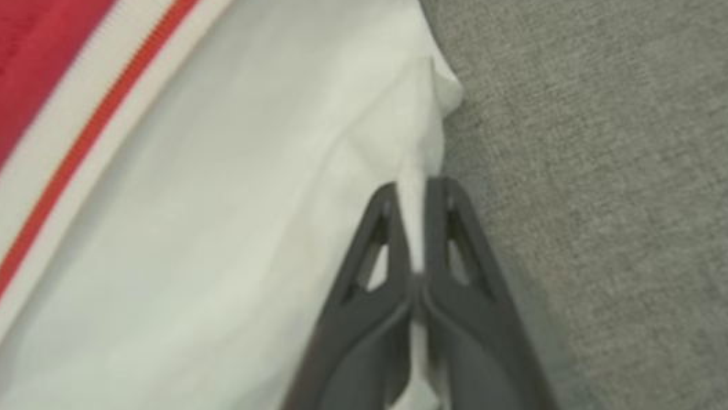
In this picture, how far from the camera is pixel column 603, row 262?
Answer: ~0.119 m.
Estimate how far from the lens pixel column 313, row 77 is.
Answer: ~0.131 m.
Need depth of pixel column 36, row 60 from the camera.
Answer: ~0.125 m.
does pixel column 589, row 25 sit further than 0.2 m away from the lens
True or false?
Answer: False.
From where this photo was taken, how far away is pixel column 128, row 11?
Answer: ~0.123 m.
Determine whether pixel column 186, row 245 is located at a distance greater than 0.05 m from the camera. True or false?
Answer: True.
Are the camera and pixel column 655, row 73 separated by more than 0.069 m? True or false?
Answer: True.
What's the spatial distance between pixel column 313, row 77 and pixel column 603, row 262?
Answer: ~0.063 m.
